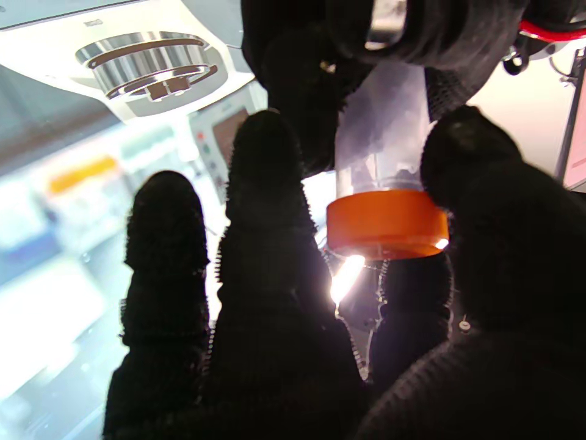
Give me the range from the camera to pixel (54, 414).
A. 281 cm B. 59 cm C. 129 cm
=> B
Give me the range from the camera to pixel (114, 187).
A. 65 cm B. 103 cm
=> A
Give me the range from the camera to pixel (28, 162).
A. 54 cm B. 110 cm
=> A
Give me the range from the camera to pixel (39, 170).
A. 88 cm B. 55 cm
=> B
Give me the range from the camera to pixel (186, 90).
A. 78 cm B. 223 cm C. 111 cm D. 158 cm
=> A
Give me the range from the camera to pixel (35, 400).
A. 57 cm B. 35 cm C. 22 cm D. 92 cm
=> A
